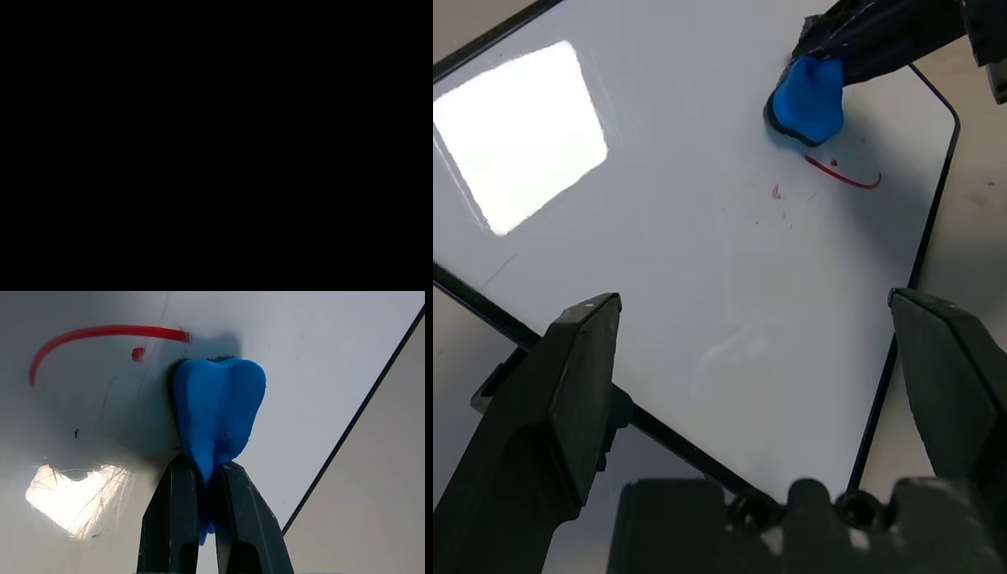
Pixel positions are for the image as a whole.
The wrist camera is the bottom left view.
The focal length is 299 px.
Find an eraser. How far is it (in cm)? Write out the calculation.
Location: (218, 410)
Opposite edges: (176, 423), (254, 419)
Apparent span = sqrt((254 - 176)^2 + (423 - 419)^2) = 78 px
True span: about 3.0 cm
Depth = focal length * true span / apparent span = 299 * 3.0 / 78 = 11.5 cm
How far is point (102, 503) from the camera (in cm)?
13.0
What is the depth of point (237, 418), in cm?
11.3
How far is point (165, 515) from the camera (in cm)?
8.9
